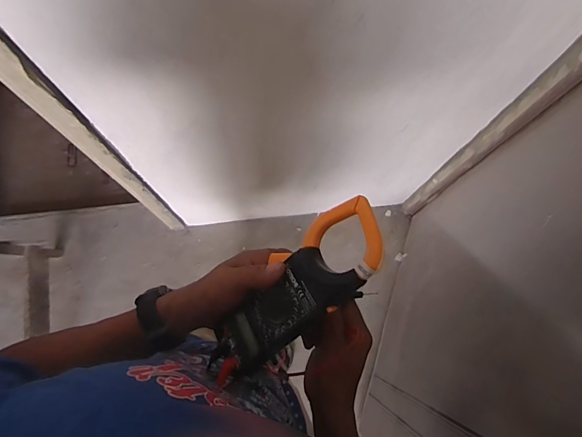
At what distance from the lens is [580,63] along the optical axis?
0.72 metres

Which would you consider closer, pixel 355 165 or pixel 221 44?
pixel 221 44

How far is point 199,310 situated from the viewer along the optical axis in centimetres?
41.9

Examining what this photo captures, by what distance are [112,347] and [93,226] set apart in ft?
4.53

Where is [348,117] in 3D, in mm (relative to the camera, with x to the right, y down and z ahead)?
(136, -239, 897)

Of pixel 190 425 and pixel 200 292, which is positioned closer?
pixel 190 425

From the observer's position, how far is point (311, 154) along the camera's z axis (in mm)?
1054

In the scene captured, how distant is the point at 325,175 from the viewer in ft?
4.01

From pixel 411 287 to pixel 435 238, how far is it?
184 millimetres

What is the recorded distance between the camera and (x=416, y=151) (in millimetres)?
1112

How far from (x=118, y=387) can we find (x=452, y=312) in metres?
0.90

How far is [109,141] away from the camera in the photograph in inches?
34.74

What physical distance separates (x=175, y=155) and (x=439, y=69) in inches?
26.62

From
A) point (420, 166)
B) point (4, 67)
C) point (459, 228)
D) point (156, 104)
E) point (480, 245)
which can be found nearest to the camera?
point (4, 67)

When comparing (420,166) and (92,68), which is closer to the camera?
(92,68)

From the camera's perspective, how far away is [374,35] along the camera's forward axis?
25.17 inches

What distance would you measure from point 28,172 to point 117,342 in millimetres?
1701

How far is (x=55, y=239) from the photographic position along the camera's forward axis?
166.2 cm

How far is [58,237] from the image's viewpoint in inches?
64.38

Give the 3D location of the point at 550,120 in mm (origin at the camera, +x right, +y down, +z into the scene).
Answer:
(573, -216, 836)

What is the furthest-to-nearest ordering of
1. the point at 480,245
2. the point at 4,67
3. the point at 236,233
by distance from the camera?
the point at 236,233 > the point at 480,245 > the point at 4,67

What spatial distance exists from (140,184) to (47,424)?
0.95 metres

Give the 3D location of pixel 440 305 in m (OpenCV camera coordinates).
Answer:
(0.419, 0.243, 1.062)
